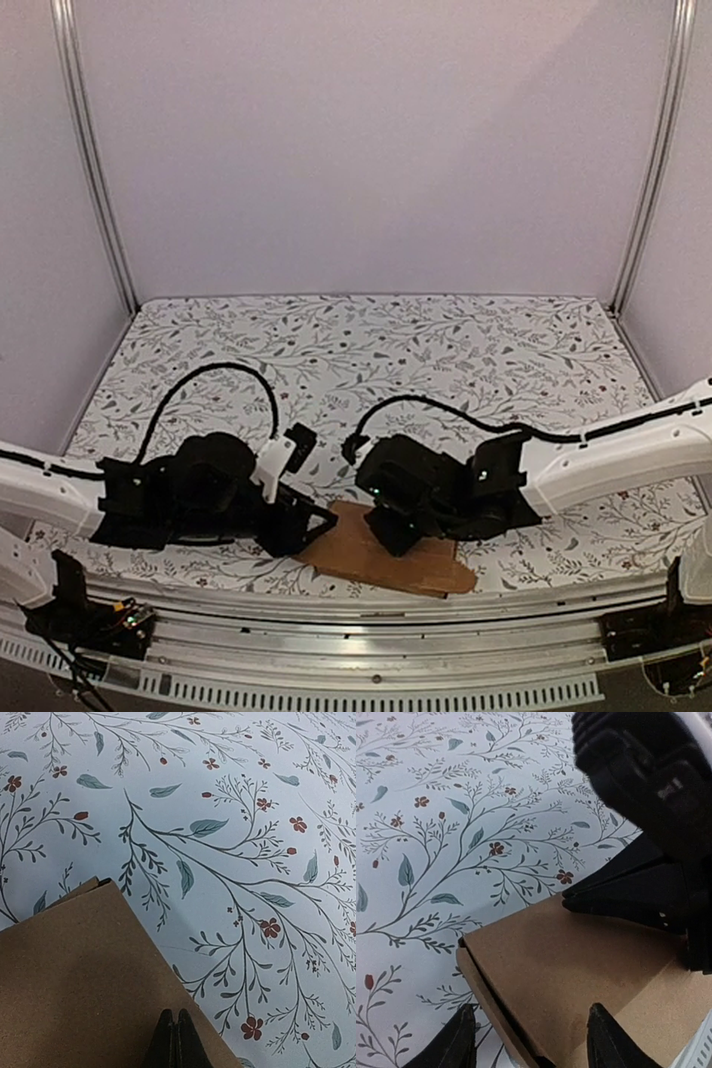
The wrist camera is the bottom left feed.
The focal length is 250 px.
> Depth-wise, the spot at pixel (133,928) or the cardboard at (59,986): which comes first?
The cardboard at (59,986).
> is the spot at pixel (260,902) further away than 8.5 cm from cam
Yes.
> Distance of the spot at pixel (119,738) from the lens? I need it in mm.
202 mm.
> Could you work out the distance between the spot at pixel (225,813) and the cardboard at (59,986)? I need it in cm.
16.7 cm.
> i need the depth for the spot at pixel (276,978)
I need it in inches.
6.5 in.
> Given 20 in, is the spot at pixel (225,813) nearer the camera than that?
Yes.
